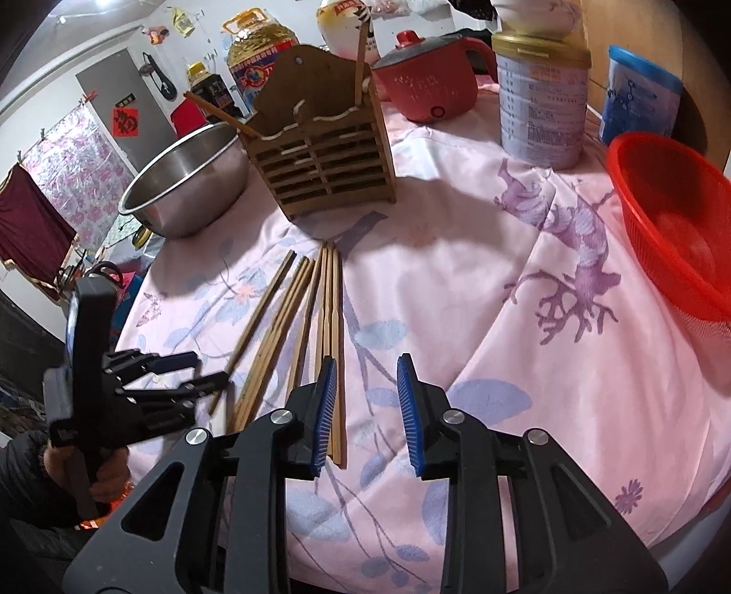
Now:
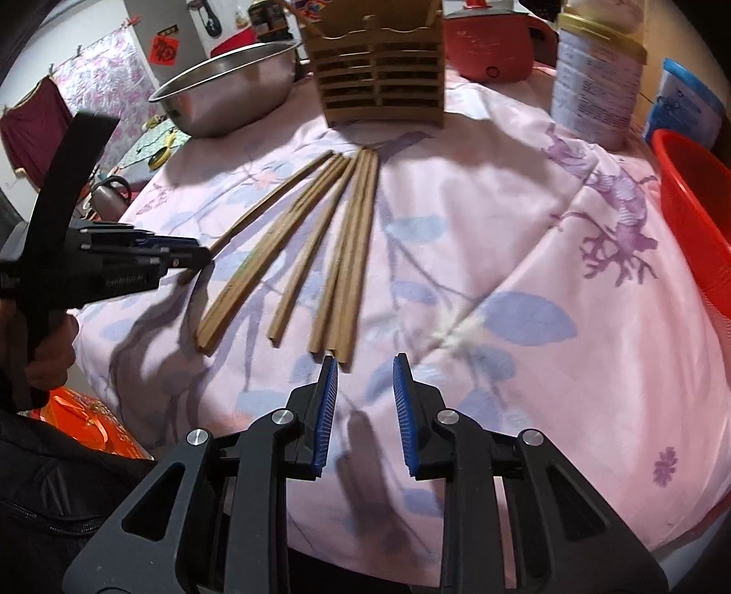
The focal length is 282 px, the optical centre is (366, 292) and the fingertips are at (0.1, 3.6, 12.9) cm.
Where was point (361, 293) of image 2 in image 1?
[343, 403]
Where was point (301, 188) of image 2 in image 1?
[276, 302]
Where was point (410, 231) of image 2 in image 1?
[375, 338]
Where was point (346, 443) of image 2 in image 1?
[350, 520]
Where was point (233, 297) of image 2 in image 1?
[245, 416]
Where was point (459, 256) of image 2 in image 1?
[420, 357]
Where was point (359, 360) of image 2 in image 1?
[351, 460]
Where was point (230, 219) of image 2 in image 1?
[223, 339]
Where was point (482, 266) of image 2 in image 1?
[441, 363]
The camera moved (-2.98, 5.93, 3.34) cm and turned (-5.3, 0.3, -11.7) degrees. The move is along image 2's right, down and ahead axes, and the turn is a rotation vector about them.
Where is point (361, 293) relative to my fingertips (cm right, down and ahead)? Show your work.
In image 1: (343, 403)
Lens distortion: too large to triangulate
Estimated depth ~ 17.0 cm
Right of the camera = (x - centre x) * depth / focal length = (361 - 366) * 17.0 / 282 = -0.3 cm
Down from the camera = (y - centre y) * depth / focal length = (293 - 292) * 17.0 / 282 = 0.1 cm
From the fingertips = (right, down, depth) - fingertips = (-0.3, 0.1, 17.0) - (0.1, 3.6, 12.9) = (-0.4, -3.5, 4.1) cm
Between the fingers? no
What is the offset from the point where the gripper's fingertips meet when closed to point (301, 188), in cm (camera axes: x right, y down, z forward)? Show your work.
In image 1: (276, 302)
Lens distortion: too large to triangulate
Estimated depth ~ 23.7 cm
Right of the camera ~ -5.8 cm
Down from the camera ~ -9.4 cm
From the fingertips = (right, down, depth) - fingertips = (-5.8, -9.4, 23.7) - (0.1, 3.6, 12.9) = (-5.9, -13.0, 10.8) cm
Between the fingers? no
